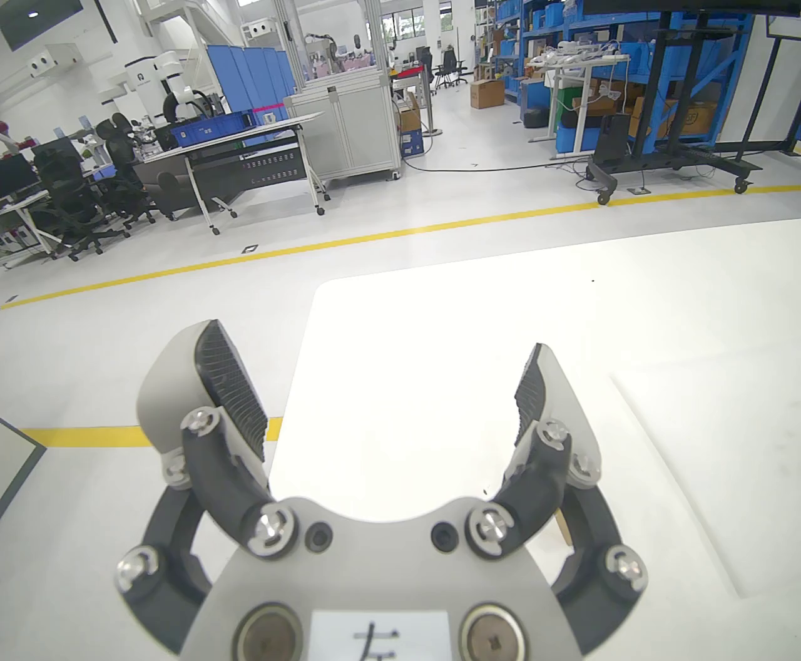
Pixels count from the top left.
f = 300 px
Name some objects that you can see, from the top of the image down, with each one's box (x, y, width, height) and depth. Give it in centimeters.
1. blue plastic bin: [544, 2, 20, 26], 299.7 cm
2. black rolling tv stand: [586, 12, 176, 193], 189.7 cm
3. white folding table: [528, 54, 101, 104], 266.7 cm
4. cardboard box: [471, 79, 34, 30], 490.7 cm
5. cardboard box: [398, 92, 23, 41], 338.1 cm
6. cardboard box: [629, 96, 88, 43], 196.1 cm
7. blue plastic bin: [171, 110, 86, 36], 219.7 cm
8. black office chair: [96, 113, 62, 117], 325.9 cm
9. blue plastic bin: [556, 121, 44, 32], 275.4 cm
10. blue plastic bin: [400, 129, 24, 28], 349.2 cm
11. white folding table: [270, 220, 531, 441], 31.2 cm

